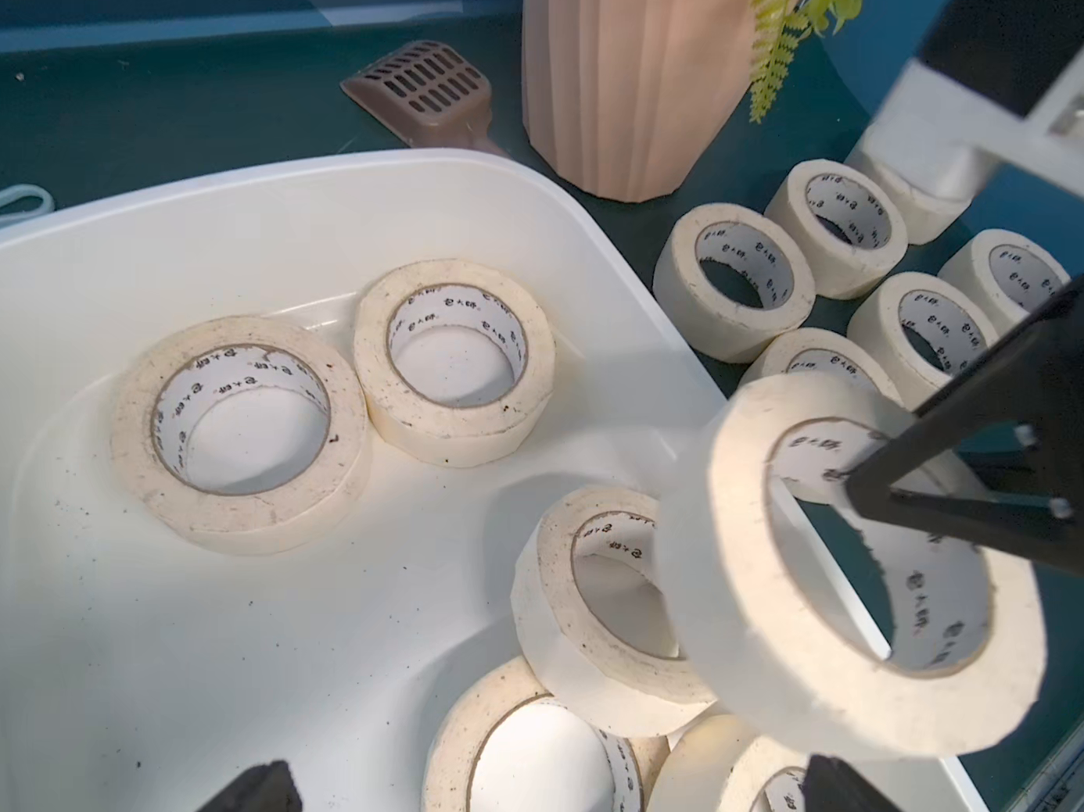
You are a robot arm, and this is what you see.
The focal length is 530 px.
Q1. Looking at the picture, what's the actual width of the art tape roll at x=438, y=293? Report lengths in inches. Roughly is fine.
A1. 4 in

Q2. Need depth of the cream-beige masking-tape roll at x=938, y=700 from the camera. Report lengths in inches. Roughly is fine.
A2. The camera is 6 in from the cream-beige masking-tape roll at x=938, y=700.

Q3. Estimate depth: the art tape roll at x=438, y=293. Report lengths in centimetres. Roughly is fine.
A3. 32 cm, roughly.

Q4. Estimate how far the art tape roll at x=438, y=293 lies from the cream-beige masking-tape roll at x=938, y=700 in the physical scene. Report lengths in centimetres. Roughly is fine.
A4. Roughly 29 cm in a straight line.

